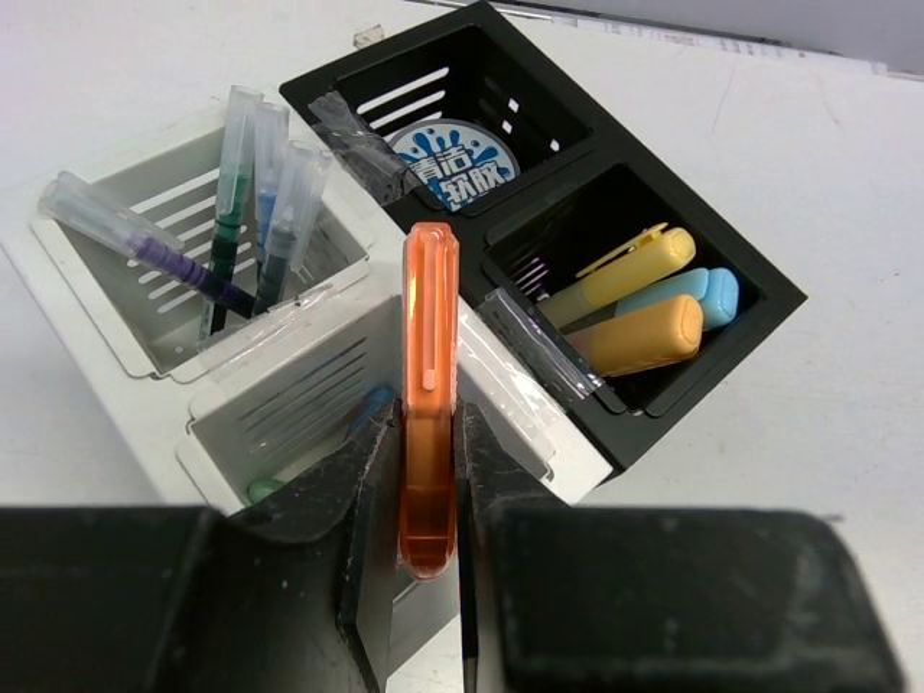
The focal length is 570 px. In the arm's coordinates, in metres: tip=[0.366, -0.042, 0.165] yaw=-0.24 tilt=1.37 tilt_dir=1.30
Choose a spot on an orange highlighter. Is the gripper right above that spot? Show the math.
Orange highlighter: pixel (430, 391)
Going straight down, the gripper lands at: (430, 415)
Gap right in the picture ≈ -0.002 m
Gap up in the picture ≈ 0.000 m
Picture right, in the arm's axes = (cos(yaw), sin(yaw)) = (cos(-0.24), sin(-0.24)) = (0.971, -0.238)
Picture up, in the arm's axes = (-sin(yaw), cos(yaw)) = (0.238, 0.971)
Move = gap right · picture right + gap up · picture up = -0.002 · (0.971, -0.238) + 0.000 · (0.238, 0.971) = (-0.002, 0.000) m
New position = tip + move = (0.366, -0.042) + (-0.002, 0.000) = (0.364, -0.042) m
Distance to move = √((-0.002)² + 0.000²) = 0.002 m
Lined up (within 0.02 m)? 0.002 < 0.02, so yes
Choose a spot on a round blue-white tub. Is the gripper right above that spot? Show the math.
Round blue-white tub: pixel (451, 159)
Going straight down, the gripper lands at: (430, 415)
Gap right in the picture ≈ 0.011 m
Gap up in the picture ≈ 0.143 m
Picture right, in the arm's axes = (cos(yaw), sin(yaw)) = (cos(-0.24), sin(-0.24)) = (0.971, -0.238)
Picture up, in the arm's axes = (-sin(yaw), cos(yaw)) = (0.238, 0.971)
Move = gap right · picture right + gap up · picture up = 0.011 · (0.971, -0.238) + 0.143 · (0.238, 0.971) = (0.045, 0.136) m
New position = tip + move = (0.366, -0.042) + (0.045, 0.136) = (0.411, 0.094) m
Distance to move = √(0.045² + 0.136²) = 0.143 m
Lined up (within 0.02 m)? 0.143 ≥ 0.02, so no
